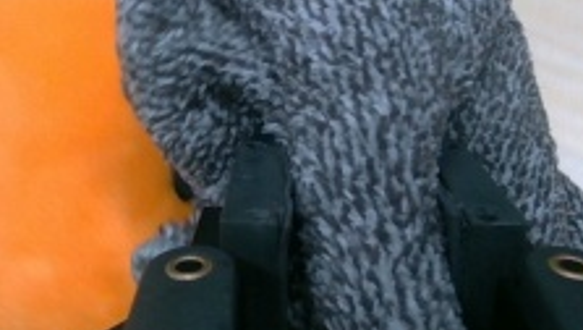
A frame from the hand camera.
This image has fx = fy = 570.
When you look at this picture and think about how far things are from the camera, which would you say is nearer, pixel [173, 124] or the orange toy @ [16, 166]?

Looks like pixel [173, 124].

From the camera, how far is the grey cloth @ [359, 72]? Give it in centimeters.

Roughly 8.1 cm.

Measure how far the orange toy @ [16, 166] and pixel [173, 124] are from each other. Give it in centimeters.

approx 4.1 cm

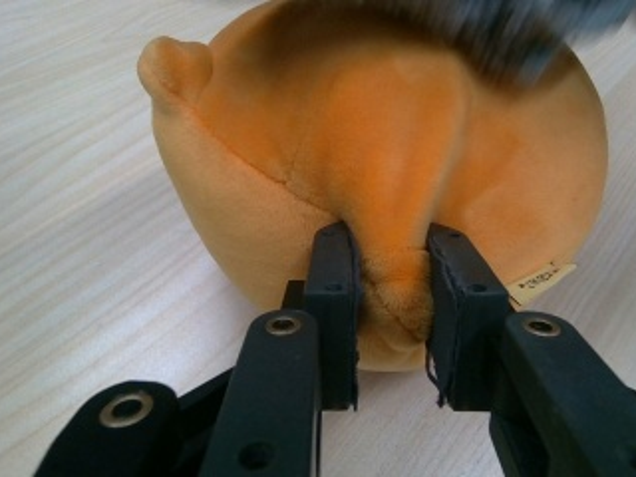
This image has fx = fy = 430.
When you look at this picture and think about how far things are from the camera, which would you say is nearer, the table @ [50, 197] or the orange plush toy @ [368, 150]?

Looks like the orange plush toy.

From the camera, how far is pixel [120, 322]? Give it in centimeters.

Roughly 16.5 cm.

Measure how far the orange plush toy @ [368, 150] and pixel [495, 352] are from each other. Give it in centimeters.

approx 4.7 cm

